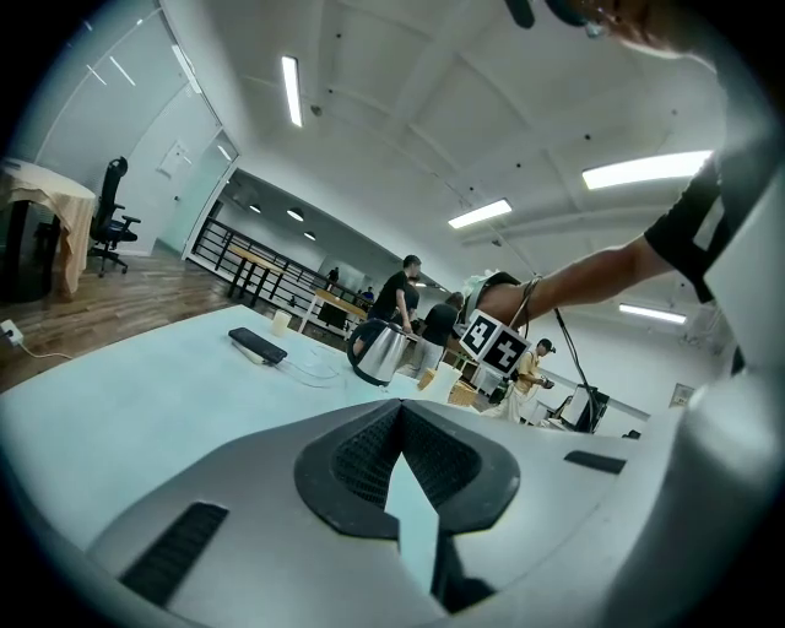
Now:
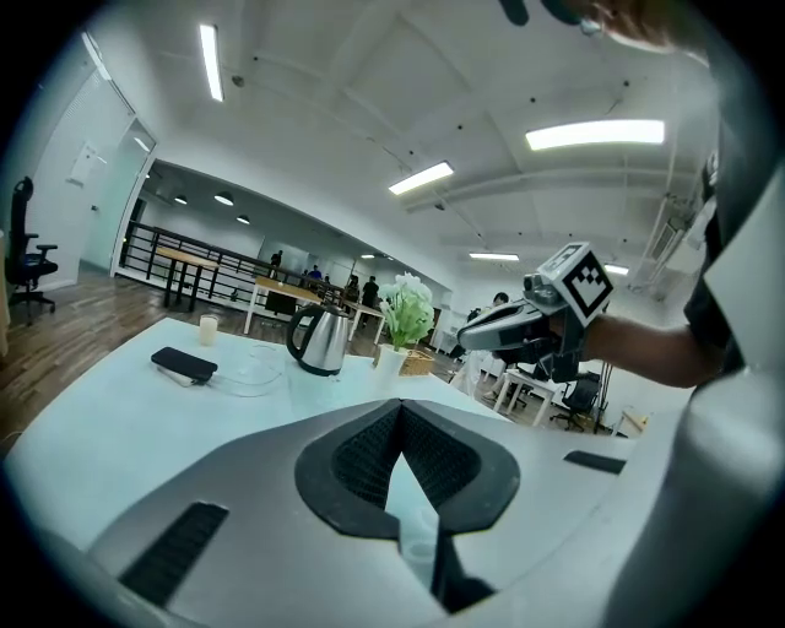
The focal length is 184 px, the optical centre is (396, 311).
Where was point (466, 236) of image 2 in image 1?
[521, 274]
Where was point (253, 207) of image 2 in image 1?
[319, 226]
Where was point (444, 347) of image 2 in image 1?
[485, 387]
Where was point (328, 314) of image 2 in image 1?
[388, 330]
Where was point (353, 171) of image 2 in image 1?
[415, 202]
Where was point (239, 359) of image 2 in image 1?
[304, 354]
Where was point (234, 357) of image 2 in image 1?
[300, 351]
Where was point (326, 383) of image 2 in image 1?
[376, 391]
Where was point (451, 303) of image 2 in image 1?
hidden
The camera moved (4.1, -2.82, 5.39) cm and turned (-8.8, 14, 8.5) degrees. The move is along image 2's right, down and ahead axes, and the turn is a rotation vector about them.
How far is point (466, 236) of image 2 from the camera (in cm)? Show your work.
In image 1: (521, 274)
Lens distortion: too large to triangulate
Depth ≈ 450.3 cm
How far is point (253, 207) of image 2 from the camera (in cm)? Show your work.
In image 1: (319, 226)
Lens distortion: too large to triangulate
Depth ≈ 328.8 cm
